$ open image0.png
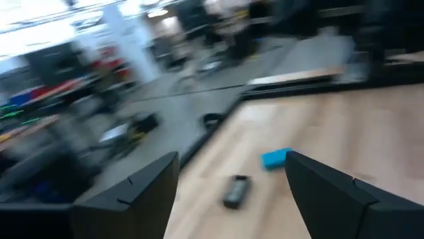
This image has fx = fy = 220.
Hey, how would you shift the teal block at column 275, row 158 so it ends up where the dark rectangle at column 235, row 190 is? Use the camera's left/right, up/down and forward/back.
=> left by 0.077m / down by 0.051m / back by 0.027m
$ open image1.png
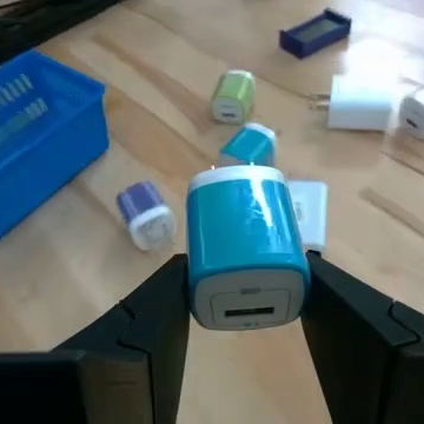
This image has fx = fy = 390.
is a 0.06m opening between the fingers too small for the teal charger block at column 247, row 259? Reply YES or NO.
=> NO
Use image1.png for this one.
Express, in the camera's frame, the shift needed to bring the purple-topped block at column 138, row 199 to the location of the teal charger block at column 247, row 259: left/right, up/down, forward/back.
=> right by 0.058m / down by 0.018m / back by 0.165m
